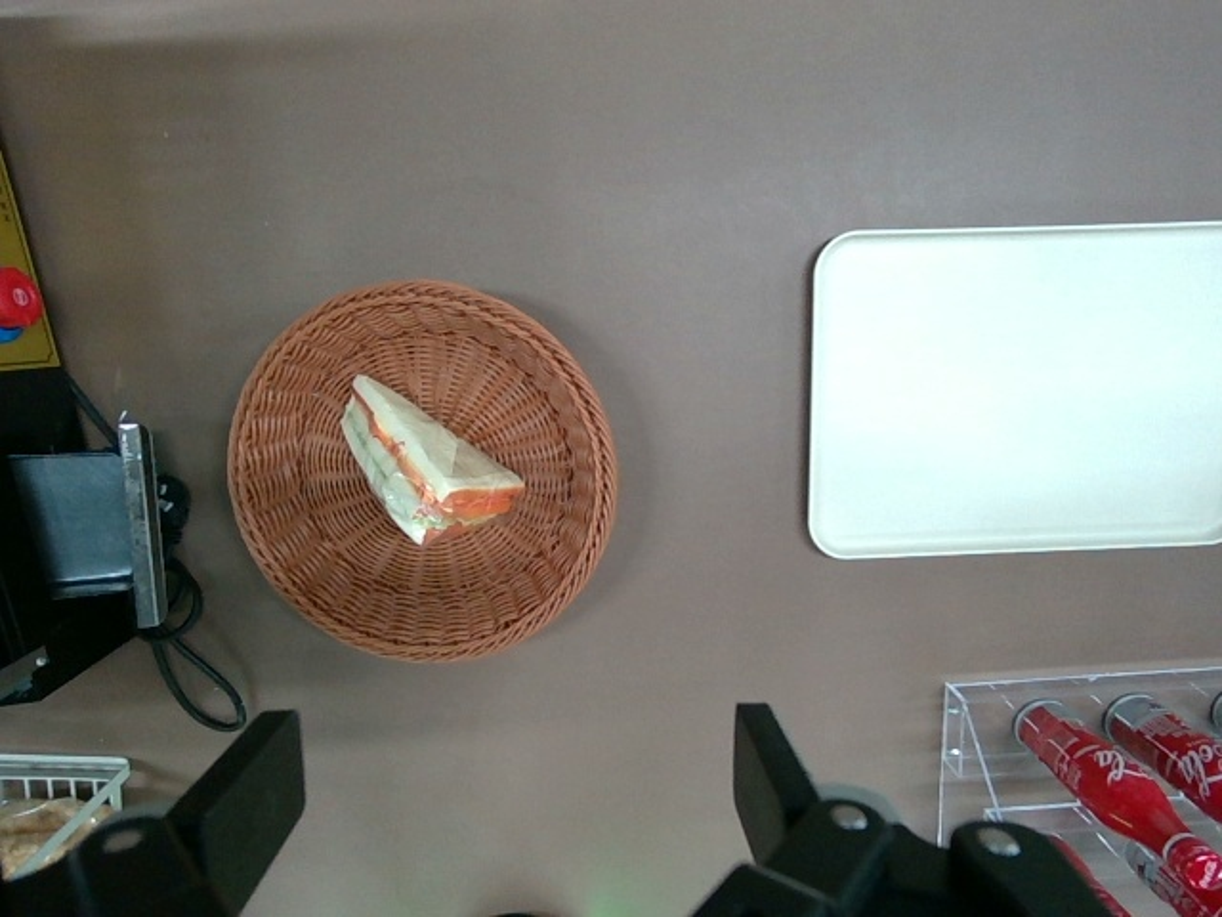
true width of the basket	29 centimetres.
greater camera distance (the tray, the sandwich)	The tray.
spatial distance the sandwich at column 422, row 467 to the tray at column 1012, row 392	48 centimetres.
